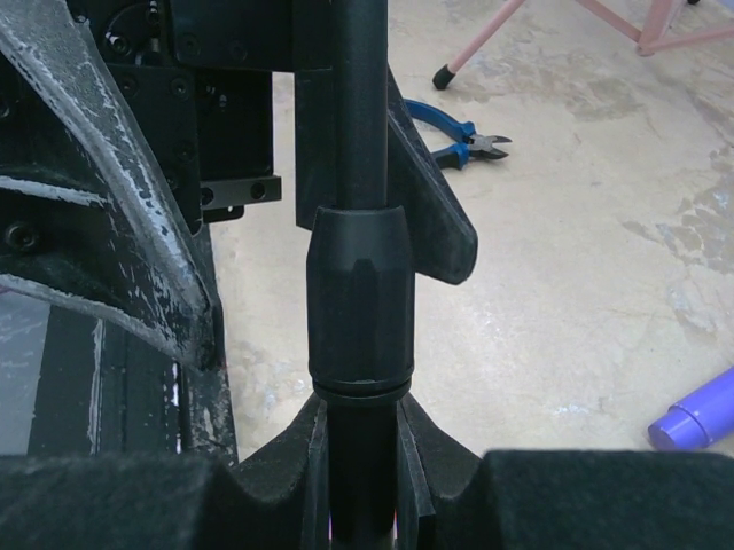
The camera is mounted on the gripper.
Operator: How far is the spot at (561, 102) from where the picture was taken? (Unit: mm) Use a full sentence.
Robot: The spot at (561, 102) sits 559 millimetres from the camera.
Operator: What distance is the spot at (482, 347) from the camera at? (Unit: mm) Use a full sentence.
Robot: The spot at (482, 347) lies at roughly 382 millimetres from the camera.
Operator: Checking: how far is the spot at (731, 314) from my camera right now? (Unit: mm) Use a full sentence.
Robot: The range from the camera to the spot at (731, 314) is 375 millimetres.
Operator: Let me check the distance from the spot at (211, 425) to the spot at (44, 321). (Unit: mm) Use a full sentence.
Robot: The segment joining the spot at (211, 425) and the spot at (44, 321) has a length of 192 millimetres.
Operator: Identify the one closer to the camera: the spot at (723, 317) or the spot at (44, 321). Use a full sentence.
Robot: The spot at (723, 317) and the spot at (44, 321) differ in depth, and the closer of them is the spot at (723, 317).
